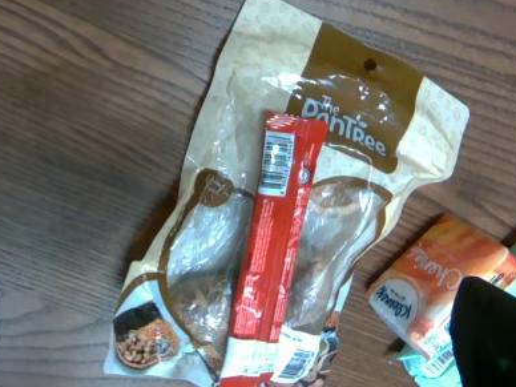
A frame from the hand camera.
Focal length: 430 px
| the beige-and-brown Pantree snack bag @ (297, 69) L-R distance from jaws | Right by 0.043 metres |
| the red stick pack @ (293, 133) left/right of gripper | Right |
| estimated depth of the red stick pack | 0.221 metres |
